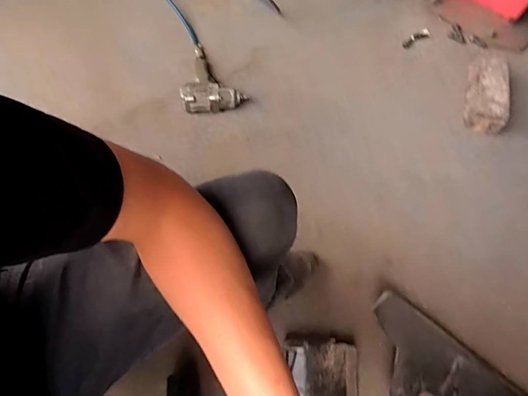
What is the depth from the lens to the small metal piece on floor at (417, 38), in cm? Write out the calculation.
Edge pixels: (401, 45), (429, 31)
Real size parallel to the image plane: about 10.5 cm
Size in pixels = sqrt((429 - 401)^2 + (45 - 31)^2) = 31 px
Focal length: about 370 px
Depth = focal length * real size / size in pixels = 370 * 10.5 / 31 = 125.3 cm
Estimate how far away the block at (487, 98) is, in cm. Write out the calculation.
Edge pixels: (492, 53), (484, 134)
Real size parallel to the image plane: about 23.9 cm
Size in pixels = sqrt((492 - 484)^2 + (134 - 53)^2) = 81 px
Depth = focal length * real size / size in pixels = 370 * 23.9 / 81 = 109.2 cm
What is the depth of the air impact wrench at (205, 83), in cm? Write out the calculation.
Edge pixels: (196, 45), (248, 101)
Real size parallel to the image plane: about 23.0 cm
Size in pixels = sqrt((248 - 196)^2 + (101 - 45)^2) = 76 px
Depth = focal length * real size / size in pixels = 370 * 23.0 / 76 = 112.0 cm
